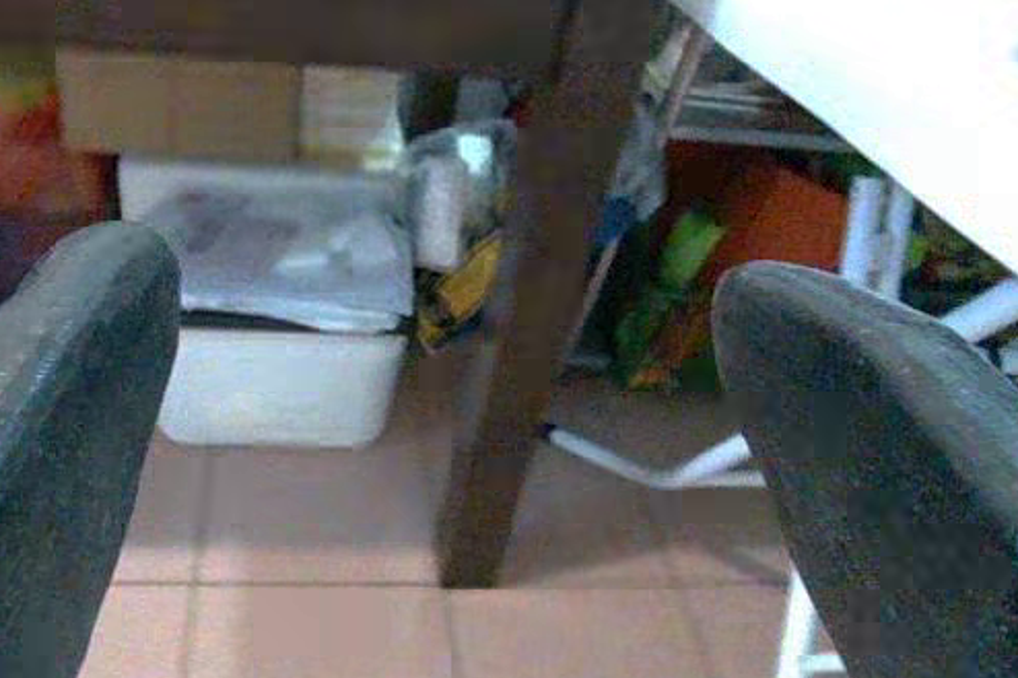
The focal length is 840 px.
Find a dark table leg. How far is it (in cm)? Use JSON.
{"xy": [571, 145], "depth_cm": 63.5}
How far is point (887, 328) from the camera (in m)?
0.08
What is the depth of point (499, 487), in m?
0.86
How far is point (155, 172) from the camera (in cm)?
109.5
